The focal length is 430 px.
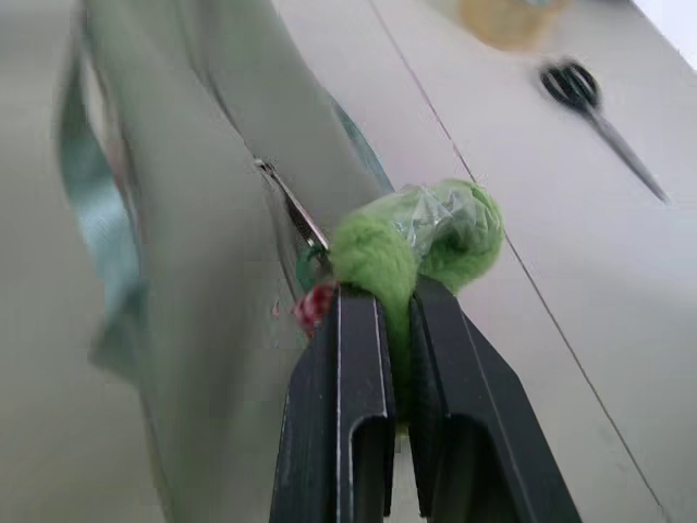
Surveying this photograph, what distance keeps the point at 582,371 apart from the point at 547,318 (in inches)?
1.69

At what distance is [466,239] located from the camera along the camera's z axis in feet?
0.343

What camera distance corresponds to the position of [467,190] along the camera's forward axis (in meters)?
0.107

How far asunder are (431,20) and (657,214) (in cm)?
30.1

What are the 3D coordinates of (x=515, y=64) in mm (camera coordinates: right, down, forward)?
(186, -210, 457)

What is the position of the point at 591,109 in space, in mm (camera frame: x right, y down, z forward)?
(258, -156, 439)

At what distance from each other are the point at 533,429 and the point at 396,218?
4.7 cm

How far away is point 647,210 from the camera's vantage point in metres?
0.397

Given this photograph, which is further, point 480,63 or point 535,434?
point 480,63

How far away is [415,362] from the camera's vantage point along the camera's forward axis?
0.232 feet

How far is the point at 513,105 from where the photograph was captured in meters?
0.424

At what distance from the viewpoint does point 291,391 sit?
0.064 meters

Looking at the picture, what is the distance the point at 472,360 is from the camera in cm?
6.5

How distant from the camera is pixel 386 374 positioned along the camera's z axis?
0.063 metres

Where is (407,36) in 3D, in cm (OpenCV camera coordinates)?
(6.8, -23.1, 44.0)

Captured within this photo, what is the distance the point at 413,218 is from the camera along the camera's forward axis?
0.093 m

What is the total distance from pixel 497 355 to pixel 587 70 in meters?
0.535

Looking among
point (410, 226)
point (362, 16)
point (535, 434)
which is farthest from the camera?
point (362, 16)

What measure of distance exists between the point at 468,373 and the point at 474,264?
0.050 meters

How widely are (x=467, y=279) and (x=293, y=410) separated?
0.213 feet

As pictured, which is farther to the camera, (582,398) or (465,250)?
(582,398)

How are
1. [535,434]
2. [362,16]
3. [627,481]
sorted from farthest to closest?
[362,16] > [627,481] > [535,434]

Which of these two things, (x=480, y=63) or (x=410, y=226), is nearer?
(x=410, y=226)
